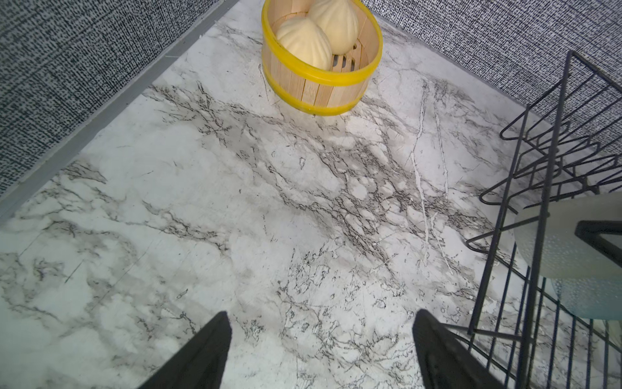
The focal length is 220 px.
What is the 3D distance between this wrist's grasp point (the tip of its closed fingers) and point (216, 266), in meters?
0.170

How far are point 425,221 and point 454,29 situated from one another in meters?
0.384

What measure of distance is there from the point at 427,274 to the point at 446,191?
0.401ft

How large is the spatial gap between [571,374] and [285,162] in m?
0.451

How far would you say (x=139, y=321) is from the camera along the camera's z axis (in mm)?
198

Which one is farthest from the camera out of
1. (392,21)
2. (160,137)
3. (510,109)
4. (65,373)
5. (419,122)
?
(392,21)

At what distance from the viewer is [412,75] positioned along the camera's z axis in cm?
38.9

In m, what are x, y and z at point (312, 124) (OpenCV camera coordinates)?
(-0.011, -0.100, 0.307)

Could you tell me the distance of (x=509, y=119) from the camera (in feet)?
1.360

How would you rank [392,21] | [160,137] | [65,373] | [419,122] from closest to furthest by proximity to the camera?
[65,373], [160,137], [419,122], [392,21]

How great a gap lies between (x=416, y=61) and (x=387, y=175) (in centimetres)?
24.2

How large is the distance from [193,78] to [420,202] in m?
0.345

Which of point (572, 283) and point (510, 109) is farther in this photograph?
point (510, 109)

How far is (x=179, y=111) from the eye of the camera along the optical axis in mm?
268

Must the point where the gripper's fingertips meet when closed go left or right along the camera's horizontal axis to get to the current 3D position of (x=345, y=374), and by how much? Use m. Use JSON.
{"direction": "right", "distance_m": 0.027}

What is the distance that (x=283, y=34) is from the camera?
0.257 metres

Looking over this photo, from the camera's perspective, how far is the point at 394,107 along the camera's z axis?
35.4 centimetres

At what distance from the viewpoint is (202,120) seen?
0.272 meters

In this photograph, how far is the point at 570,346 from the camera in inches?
11.46

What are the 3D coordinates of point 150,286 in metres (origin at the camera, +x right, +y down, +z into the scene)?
(-0.163, 0.078, 0.207)

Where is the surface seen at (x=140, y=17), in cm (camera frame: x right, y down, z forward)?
(-24.6, -23.3, 29.6)

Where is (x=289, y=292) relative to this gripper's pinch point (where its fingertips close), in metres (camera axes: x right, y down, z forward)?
(-0.032, 0.042, 0.140)

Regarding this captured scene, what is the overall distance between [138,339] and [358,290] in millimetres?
215

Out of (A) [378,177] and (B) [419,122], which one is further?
(B) [419,122]

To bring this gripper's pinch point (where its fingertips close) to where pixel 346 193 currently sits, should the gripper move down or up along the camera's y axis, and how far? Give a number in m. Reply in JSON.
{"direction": "up", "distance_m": 0.058}

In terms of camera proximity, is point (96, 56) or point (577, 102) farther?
point (577, 102)

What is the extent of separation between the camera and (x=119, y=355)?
187mm
